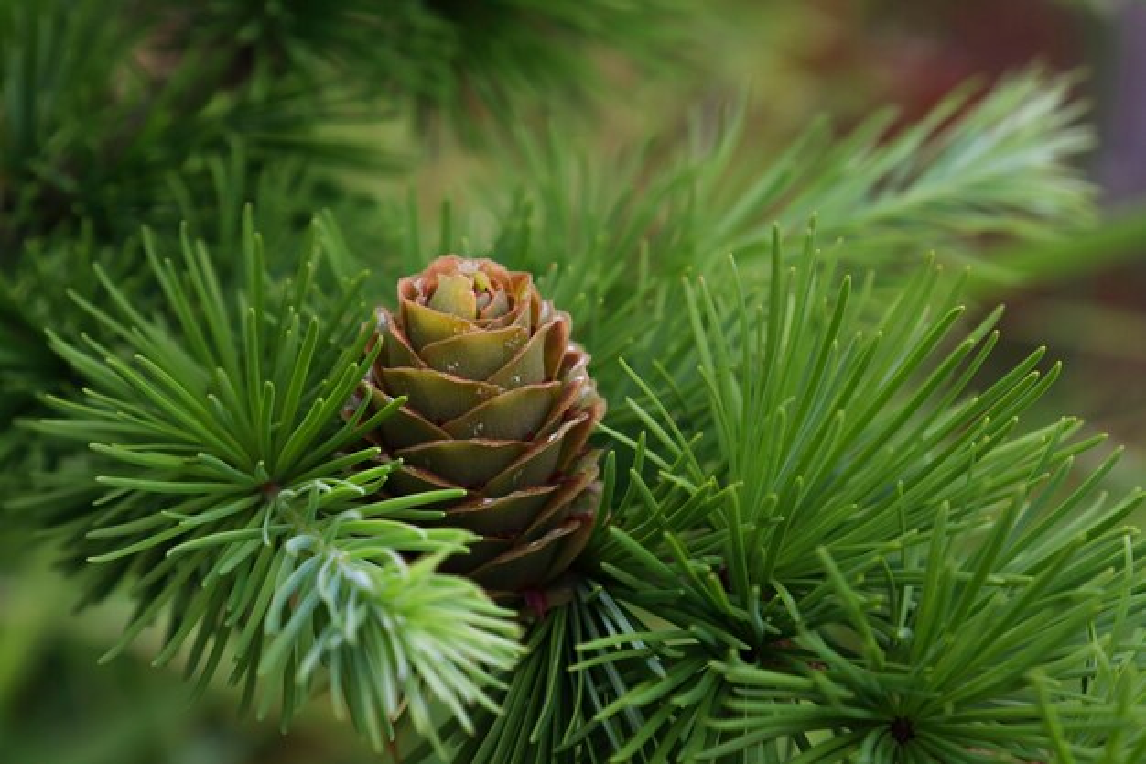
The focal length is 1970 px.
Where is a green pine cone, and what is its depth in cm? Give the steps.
Location: (491, 416)
Endpoints: (440, 259), (542, 585)
Span in pixels = √((542 − 440)² + (585 − 259)²) = 342 px
Real span ≈ 2.8 cm
Distance from the camera = focal length × real span ÷ span in pixels = 1970 × 2.8 ÷ 342 = 16.1 cm
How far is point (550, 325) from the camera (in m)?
0.161
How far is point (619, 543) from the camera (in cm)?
16.7
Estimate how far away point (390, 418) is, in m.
0.162
